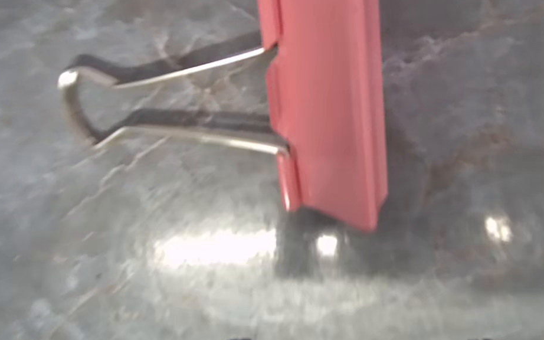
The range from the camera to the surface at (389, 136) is 9.5 centimetres.
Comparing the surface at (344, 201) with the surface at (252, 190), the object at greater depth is the surface at (252, 190).
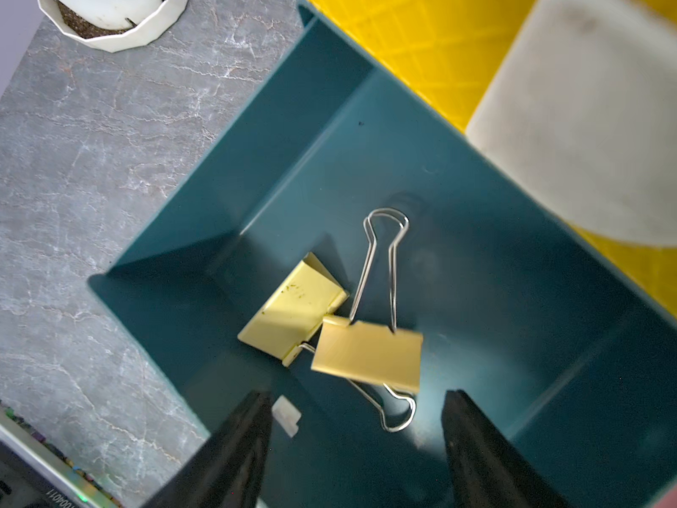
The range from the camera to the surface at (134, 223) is 27.2 centimetres.
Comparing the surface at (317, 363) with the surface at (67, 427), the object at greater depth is the surface at (67, 427).
